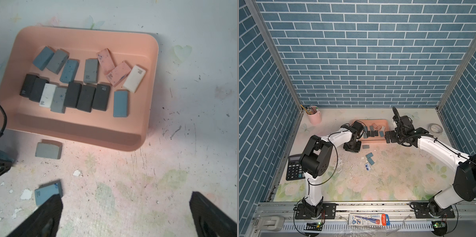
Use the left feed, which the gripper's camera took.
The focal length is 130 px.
From the lens, the storage box at x=150, y=86 is about 0.234m away.
The in-plane displacement between the gripper axis and the storage box at x=150, y=86 amounts to 0.048m right and 0.036m up.
